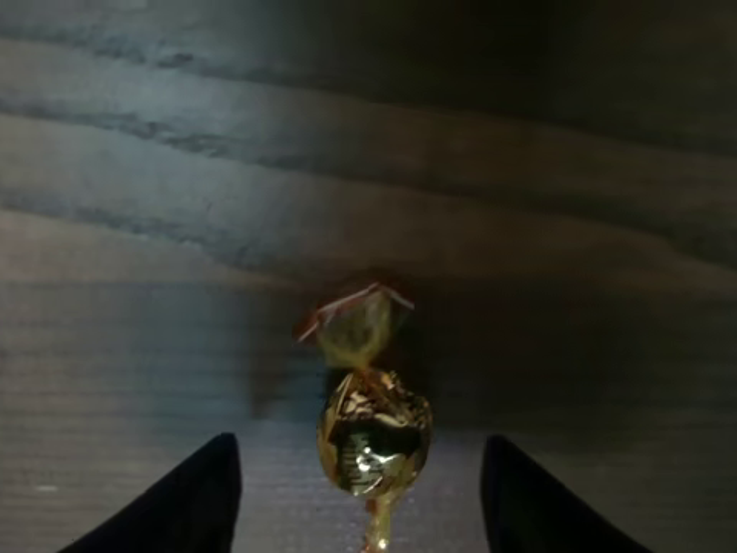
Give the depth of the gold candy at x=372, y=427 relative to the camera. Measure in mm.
94
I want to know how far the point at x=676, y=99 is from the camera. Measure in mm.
87
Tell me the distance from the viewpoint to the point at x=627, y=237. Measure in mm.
96
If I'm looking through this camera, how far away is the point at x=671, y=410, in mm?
109
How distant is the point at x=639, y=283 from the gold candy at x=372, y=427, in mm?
59
